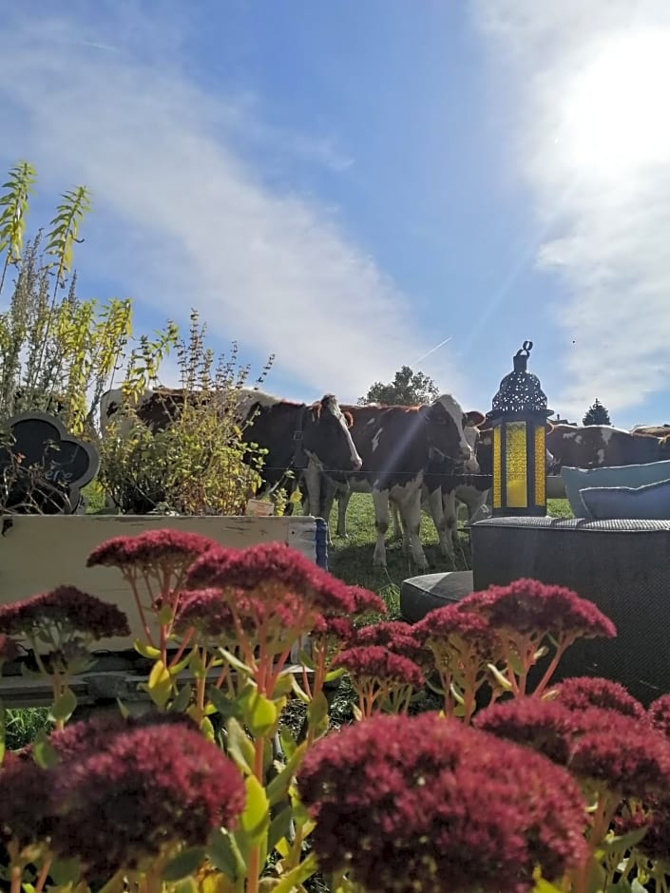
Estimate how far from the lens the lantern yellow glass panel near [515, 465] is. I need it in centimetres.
160.3 centimetres
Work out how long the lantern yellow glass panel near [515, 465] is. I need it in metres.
0.153 metres
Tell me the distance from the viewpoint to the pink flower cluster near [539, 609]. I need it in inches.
26.4 inches
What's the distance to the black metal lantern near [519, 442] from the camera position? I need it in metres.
1.623 metres
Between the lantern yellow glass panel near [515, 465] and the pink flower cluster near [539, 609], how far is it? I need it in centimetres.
95.2 centimetres
